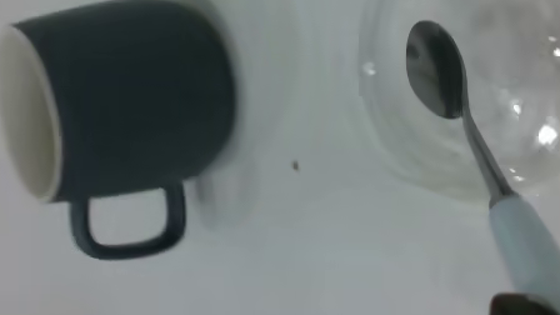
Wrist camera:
I'm wondering whether the mug is less wide than 21 cm. Return JSON. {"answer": true}
Need depth of the mug from the camera. I need it in cm. No need to be exact. Return JSON. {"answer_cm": 32}
